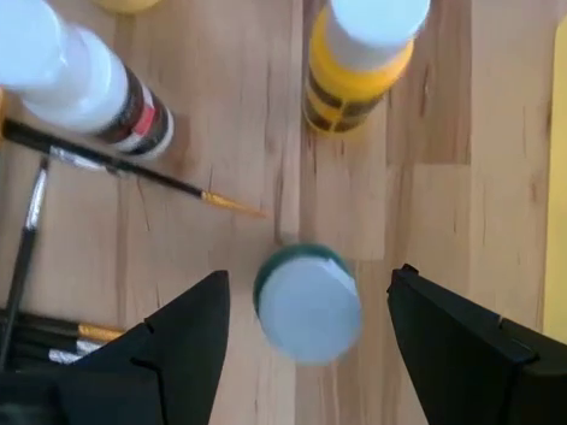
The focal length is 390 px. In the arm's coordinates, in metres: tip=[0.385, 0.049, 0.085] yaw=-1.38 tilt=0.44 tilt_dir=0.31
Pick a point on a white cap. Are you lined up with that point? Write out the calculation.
White cap: at (307, 307)
Where the gripper would land: (316, 284)
Offset right in the image ≈ -0.002 m
Offset up in the image ≈ -0.006 m
Image right, in the arm's axes = (cos(yaw), sin(yaw)) = (cos(-1.38), sin(-1.38)) = (0.190, -0.982)
Image up, in the arm's axes = (-sin(yaw), cos(yaw)) = (0.982, 0.190)
Move = offset right · image right + offset up · image up = -0.002 · (0.190, -0.982) + (-0.006) · (0.982, 0.190) = (-0.006, 0.001) m
Goal = tip + move = (0.385, 0.049) + (-0.006, 0.001) = (0.379, 0.050) m
Length of the move = √((-0.006)² + 0.001²) = 0.006 m
Lined up (within 0.02 m)? 0.006 < 0.02, so yes
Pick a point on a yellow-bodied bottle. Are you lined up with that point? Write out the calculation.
Yellow-bodied bottle: at (361, 60)
Where the gripper would land: (316, 284)
Offset right in the image ≈ 0.013 m
Offset up in the image ≈ 0.065 m
Image right, in the arm's axes = (cos(yaw), sin(yaw)) = (cos(-1.38), sin(-1.38)) = (0.190, -0.982)
Image up, in the arm's axes = (-sin(yaw), cos(yaw)) = (0.982, 0.190)
Move = offset right · image right + offset up · image up = 0.013 · (0.190, -0.982) + 0.065 · (0.982, 0.190) = (0.066, 0.000) m
Goal = tip + move = (0.385, 0.049) + (0.066, 0.000) = (0.451, 0.049) m
Length of the move = √(0.066² + 0.000²) = 0.066 m
Lined up (within 0.02 m)? 0.066 ≥ 0.02, so no
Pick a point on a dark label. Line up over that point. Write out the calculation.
Dark label: at (136, 111)
Where the gripper would land: (316, 284)
Offset right in the image ≈ -0.068 m
Offset up in the image ≈ 0.063 m
Image right, in the arm's axes = (cos(yaw), sin(yaw)) = (cos(-1.38), sin(-1.38)) = (0.190, -0.982)
Image up, in the arm's axes = (-sin(yaw), cos(yaw)) = (0.982, 0.190)
Move = offset right · image right + offset up · image up = -0.068 · (0.190, -0.982) + 0.063 · (0.982, 0.190) = (0.049, 0.079) m
Goal = tip + move = (0.385, 0.049) + (0.049, 0.079) = (0.434, 0.128) m
Length of the move = √(0.049² + 0.079²) = 0.093 m
Already lined up (within 0.02 m)? 0.093 ≥ 0.02, so no
